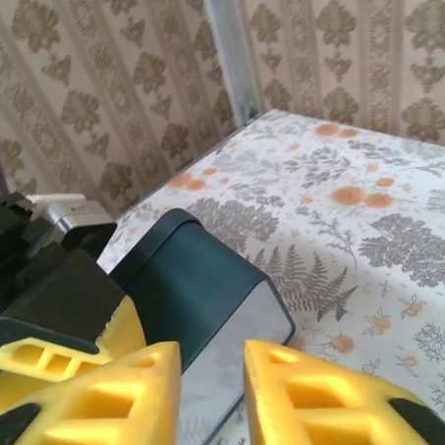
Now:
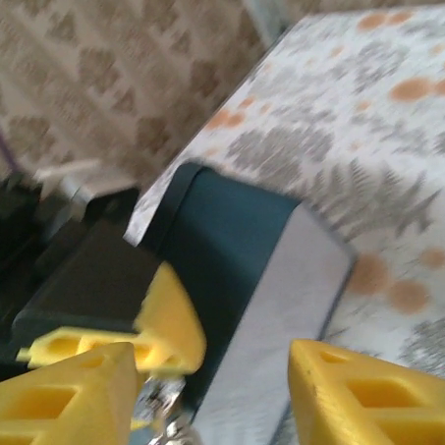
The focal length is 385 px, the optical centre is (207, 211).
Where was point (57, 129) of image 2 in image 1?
[27, 155]
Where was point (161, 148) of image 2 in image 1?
[121, 194]
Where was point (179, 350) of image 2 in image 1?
hidden
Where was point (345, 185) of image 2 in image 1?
[281, 266]
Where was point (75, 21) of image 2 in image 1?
[71, 64]
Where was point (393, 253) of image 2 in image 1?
[311, 334]
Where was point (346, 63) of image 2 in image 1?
[299, 160]
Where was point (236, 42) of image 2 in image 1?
[210, 115]
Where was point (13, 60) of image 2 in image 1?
[3, 84]
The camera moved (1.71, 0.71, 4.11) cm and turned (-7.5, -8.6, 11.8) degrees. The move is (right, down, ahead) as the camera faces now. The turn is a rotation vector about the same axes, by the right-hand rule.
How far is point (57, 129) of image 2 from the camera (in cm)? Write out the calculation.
Match in image 1: (27, 155)
Lens distortion: small
Without the rotation = (27, 155) rotated by (7.5, 8.6, -11.8) degrees = (78, 139)
Disparity in x = 78 - 57 = 21 px
Pixels from centre = 78 - 207 = -129 px
Depth = (focal length * move right - pixels from centre * move ahead) / disparity = (385 * 1.71 - (-129) * 4.11) / 21 = (658.35 - (-530.19)) / 21 = 1188.54 / 21 = 56.6 cm
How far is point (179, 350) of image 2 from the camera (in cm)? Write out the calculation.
Match in image 1: hidden, so can't triangulate
Estimated depth: about 13.7 cm
